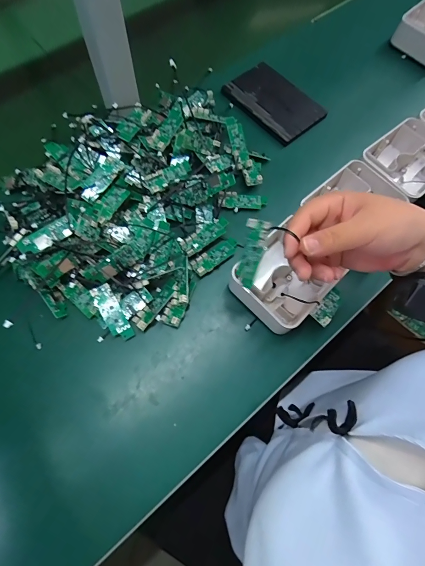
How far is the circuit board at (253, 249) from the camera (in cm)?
32.4
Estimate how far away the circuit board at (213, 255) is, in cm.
41.7
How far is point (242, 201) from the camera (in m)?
0.446
